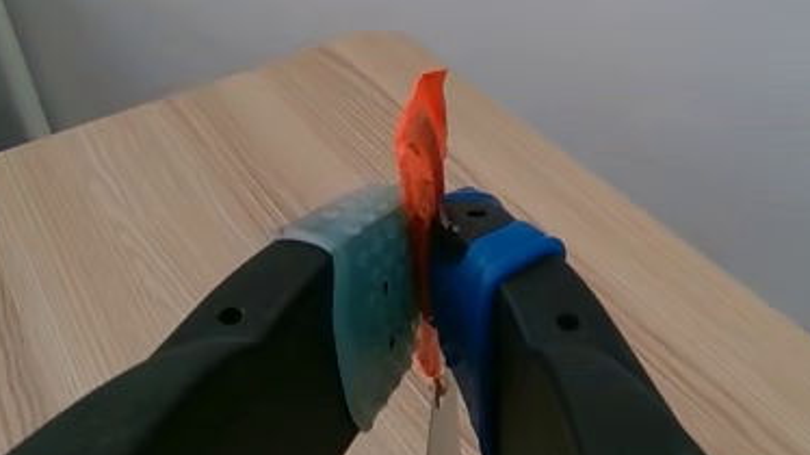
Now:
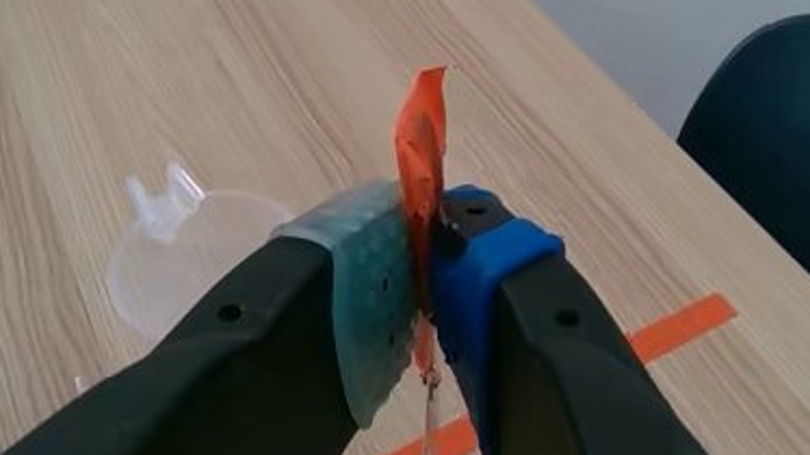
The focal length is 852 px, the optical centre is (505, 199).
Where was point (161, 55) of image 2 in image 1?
hidden
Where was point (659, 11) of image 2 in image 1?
[718, 161]
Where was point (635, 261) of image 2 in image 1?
out of view
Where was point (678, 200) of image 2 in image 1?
out of view
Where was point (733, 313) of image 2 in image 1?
out of view
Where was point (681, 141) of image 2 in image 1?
out of view
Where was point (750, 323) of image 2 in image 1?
out of view
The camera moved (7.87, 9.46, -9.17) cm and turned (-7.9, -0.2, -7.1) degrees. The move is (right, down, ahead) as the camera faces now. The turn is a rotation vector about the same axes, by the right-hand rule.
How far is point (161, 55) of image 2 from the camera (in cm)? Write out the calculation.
Same point in image 1: hidden, so can't triangulate
Depth: about 63.3 cm
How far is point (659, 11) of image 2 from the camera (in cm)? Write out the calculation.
Same point in image 1: (718, 161)
Lens distortion: small
With the camera's turn undone = (718, 161) rotated by (7.9, 0.2, 7.1) degrees = (735, 69)
Disparity in x = 735 - 659 = 76 px
Pixels from centre = 735 - 505 = 230 px
Depth = (focal length * move right - pixels from centre * move ahead) / disparity = (852 * 7.87 - 230 * (-9.17)) / 76 = (6705.24 - (-2109.1)) / 76 = 8814.34 / 76 = 116.0 cm
